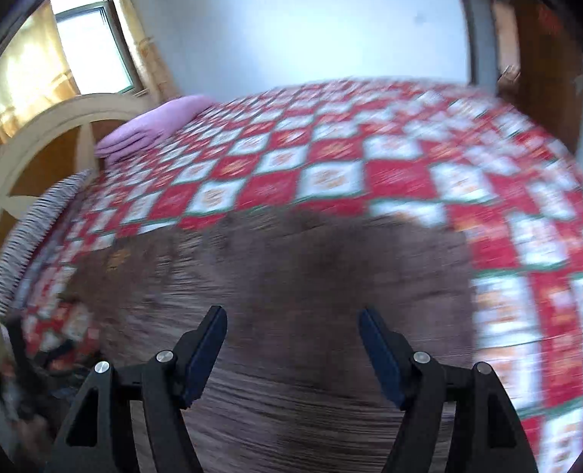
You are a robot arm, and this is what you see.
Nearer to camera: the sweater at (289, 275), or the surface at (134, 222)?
The sweater at (289, 275)
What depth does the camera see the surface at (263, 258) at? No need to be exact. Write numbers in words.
Twenty-four centimetres
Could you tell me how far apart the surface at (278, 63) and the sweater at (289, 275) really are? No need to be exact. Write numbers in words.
One hundred ninety-one centimetres
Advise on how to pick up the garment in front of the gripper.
Pinch an edge gently and lift slowly
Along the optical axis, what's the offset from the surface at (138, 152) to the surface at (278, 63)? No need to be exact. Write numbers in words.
Sixty-five centimetres
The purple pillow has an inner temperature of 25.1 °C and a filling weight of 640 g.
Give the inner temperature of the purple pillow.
25.1 °C
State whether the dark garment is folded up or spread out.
Spread out
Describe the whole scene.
A dark brown garment lies on a bed covered with a red and white checkered bedspread. A purple pillow and a striped one are on the left, near a curved beige headboard and a bright window. Two black gripper fingers reach in from the bottom of the view.
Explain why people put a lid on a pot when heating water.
A lid traps heat and steam, so the water boils sooner and uses less energy.
